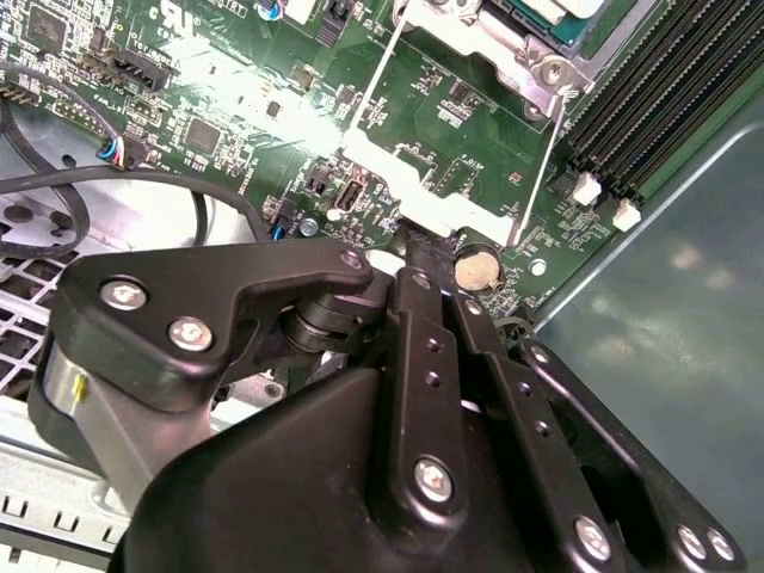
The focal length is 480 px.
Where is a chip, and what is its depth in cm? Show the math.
Position in the image: (203, 136)
Opposite edges: (187, 129), (216, 143)
Size in the image = √((216 − 187)² + (143 − 129)²) = 32 px
True size ≈ 1.2 cm
Distance from the camera = focal length × true size / size in the image = 480 × 1.2 / 32 = 18.0 cm
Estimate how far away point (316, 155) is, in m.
0.183
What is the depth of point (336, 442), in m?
0.070
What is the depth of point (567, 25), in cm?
14.9
